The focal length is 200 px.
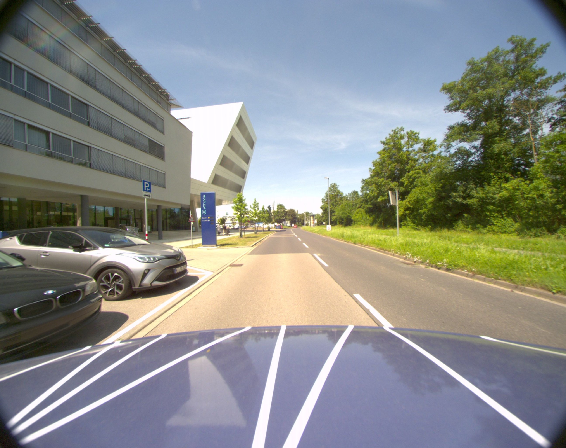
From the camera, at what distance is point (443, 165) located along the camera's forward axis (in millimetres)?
19252

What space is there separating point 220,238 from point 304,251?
50.1 ft

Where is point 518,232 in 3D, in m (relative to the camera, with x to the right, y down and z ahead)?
(17.44, 0.50, 14.78)

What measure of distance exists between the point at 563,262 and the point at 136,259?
10619 millimetres

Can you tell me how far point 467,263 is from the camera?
6143 mm

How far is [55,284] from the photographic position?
9.56 feet

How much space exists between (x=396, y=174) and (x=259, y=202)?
2694 centimetres

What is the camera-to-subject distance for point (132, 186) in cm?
1940

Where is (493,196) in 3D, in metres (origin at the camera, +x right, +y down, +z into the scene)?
(18.68, -2.64, 17.73)

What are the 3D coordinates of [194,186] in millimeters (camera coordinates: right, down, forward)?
(-15853, -6904, 35119)

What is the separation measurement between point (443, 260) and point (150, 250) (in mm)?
9214

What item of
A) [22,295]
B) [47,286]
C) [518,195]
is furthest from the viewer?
[518,195]

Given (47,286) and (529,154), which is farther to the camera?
(529,154)

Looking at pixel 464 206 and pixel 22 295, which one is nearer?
pixel 22 295

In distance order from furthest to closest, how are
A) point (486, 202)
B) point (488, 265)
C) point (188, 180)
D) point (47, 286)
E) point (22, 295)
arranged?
point (188, 180) > point (486, 202) > point (488, 265) > point (47, 286) > point (22, 295)

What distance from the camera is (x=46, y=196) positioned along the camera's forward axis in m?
15.5

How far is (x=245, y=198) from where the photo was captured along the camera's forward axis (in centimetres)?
2231

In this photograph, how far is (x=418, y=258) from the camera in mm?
8067

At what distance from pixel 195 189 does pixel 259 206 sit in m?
13.2

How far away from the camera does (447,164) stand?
63.8ft

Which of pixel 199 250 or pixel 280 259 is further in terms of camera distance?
pixel 199 250

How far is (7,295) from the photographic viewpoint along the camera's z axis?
2.32m

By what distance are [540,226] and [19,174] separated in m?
33.9
